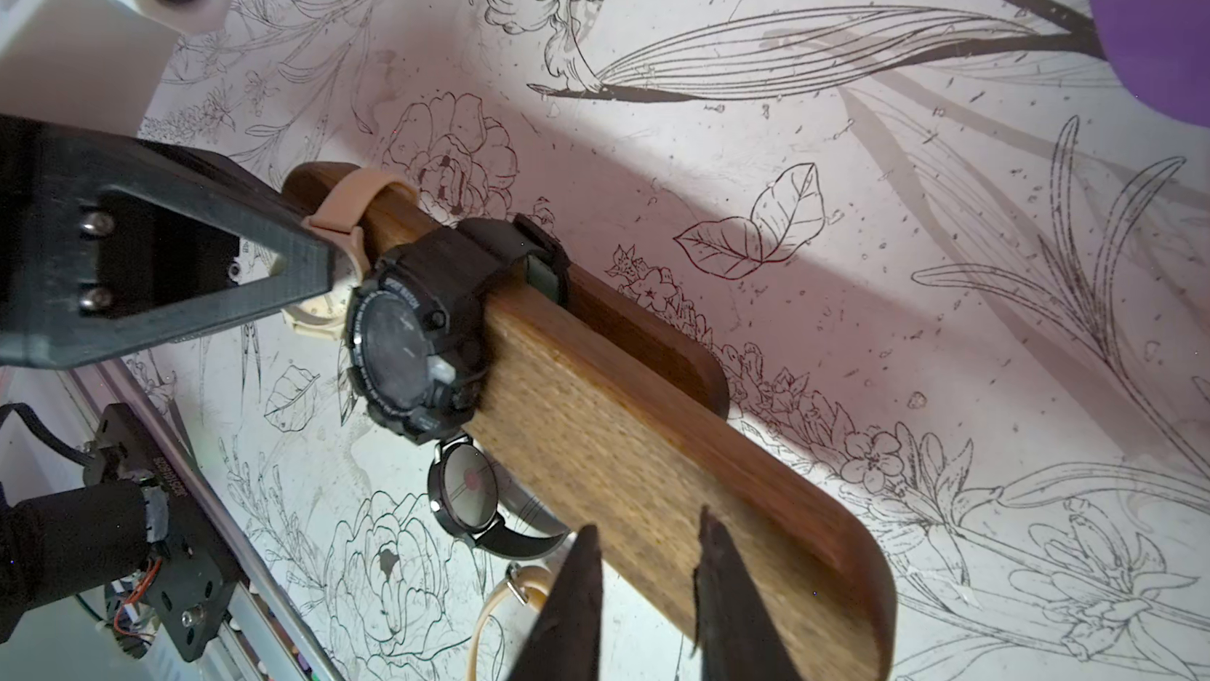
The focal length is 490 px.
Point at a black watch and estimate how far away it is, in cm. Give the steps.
Pixel: (465, 496)
Edge pixels: (434, 461), (534, 558)
Apparent size = sqrt((534 - 434)**2 + (558 - 461)**2) = 139 px
Actual size ~ 6.1 cm
Depth = focal length * actual size / apparent size = 490 * 6.1 / 139 = 21.5 cm
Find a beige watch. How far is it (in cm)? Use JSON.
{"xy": [314, 317], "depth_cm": 17.2}
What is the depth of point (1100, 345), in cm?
16.2
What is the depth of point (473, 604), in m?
0.253
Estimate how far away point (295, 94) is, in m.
0.347
